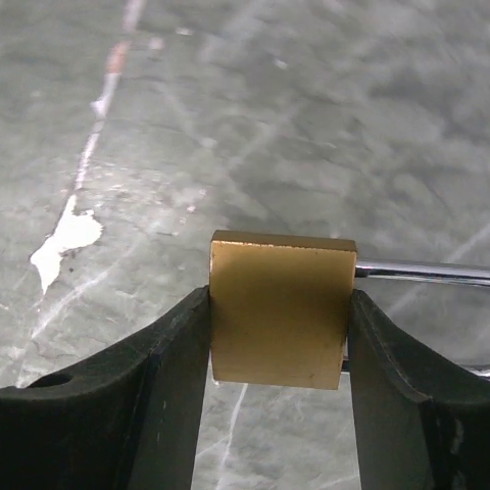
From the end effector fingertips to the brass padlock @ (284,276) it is 18 millimeters.
